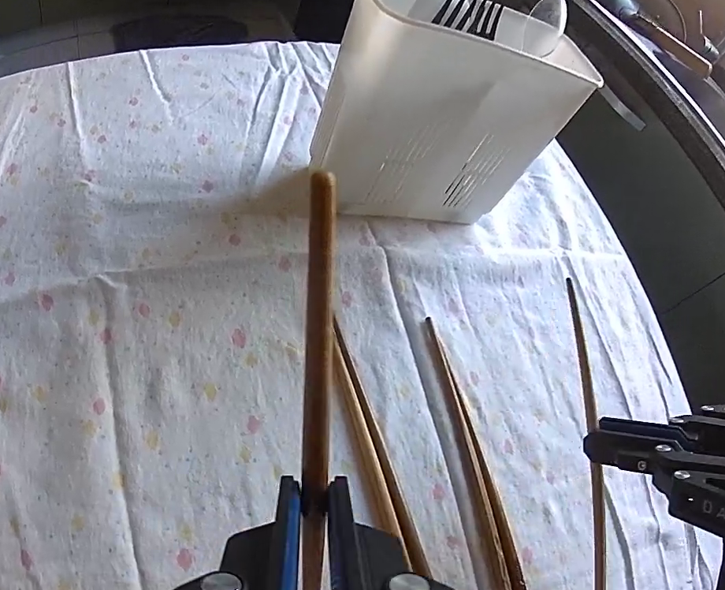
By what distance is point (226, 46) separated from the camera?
0.41 m

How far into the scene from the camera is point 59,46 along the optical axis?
137.5 cm

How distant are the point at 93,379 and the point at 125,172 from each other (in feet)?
0.50

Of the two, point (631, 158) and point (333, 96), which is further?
point (631, 158)

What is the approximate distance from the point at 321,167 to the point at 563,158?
31.2 centimetres

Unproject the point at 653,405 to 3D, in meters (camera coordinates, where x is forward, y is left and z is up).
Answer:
(0.353, -0.251, -0.082)

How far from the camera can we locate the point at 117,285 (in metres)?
0.26

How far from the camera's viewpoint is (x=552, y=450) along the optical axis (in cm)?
29.8

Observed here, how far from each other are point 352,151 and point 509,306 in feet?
0.52

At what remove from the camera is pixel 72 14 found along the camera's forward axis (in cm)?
132.9

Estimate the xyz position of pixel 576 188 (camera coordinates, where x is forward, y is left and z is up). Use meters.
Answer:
(0.462, -0.222, 0.116)

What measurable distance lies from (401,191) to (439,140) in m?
0.05

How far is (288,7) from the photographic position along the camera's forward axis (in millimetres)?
1585

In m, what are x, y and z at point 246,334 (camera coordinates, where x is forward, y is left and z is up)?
(0.270, 0.066, -0.022)

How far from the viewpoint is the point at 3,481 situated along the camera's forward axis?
0.601 ft

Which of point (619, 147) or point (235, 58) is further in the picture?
point (619, 147)

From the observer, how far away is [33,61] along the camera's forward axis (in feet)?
4.29

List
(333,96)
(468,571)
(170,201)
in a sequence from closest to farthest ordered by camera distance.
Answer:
(468,571)
(333,96)
(170,201)

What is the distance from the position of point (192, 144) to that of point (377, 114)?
152mm

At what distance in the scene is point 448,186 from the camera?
32.3cm

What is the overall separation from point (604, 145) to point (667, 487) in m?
0.67

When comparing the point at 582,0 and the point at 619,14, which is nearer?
the point at 582,0

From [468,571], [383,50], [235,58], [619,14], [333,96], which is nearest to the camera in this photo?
[383,50]
